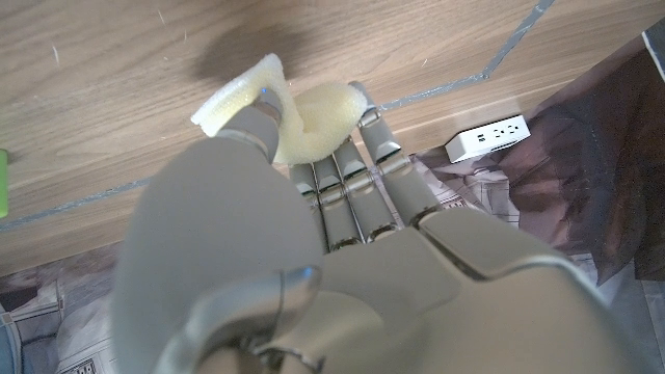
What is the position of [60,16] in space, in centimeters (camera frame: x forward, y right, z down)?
(12.0, -13.8, -8.4)

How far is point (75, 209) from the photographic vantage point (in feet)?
1.114

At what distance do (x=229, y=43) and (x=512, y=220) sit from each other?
0.606 metres

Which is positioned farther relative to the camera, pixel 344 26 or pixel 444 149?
pixel 444 149

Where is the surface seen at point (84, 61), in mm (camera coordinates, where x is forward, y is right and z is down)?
(144, -151, -75)

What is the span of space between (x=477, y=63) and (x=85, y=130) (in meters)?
0.393

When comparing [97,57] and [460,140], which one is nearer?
[97,57]

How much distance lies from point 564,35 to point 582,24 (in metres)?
0.014

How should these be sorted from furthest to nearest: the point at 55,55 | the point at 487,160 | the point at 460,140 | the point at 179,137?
1. the point at 487,160
2. the point at 460,140
3. the point at 179,137
4. the point at 55,55

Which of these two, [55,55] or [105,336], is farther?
[105,336]

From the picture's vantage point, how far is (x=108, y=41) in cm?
13.7

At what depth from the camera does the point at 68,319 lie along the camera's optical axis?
1.714 feet

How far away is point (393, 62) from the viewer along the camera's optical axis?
0.223m

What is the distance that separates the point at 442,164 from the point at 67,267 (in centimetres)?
94.2

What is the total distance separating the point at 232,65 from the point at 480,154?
0.540 meters

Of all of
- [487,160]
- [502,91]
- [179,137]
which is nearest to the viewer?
[179,137]

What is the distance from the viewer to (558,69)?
0.331m

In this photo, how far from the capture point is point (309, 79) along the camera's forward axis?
21.4 centimetres

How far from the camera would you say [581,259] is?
50.1 centimetres

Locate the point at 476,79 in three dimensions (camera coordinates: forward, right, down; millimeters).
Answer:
(297, 192, -134)

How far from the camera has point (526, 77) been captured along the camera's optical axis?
1.083ft

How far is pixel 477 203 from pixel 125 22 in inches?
23.02

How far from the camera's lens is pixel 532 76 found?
0.332 metres
